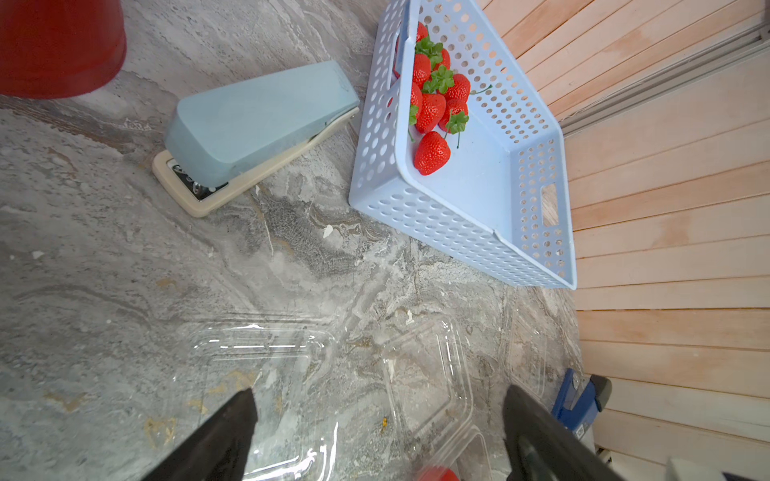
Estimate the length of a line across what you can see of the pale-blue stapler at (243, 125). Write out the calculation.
Real size ≈ 13.8 cm
Opposite edges: (159, 180), (338, 64)
Size in the image = √((338 - 159)² + (180 - 64)²) = 213 px
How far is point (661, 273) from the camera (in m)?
0.553
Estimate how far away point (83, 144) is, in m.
0.144
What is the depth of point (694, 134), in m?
0.542
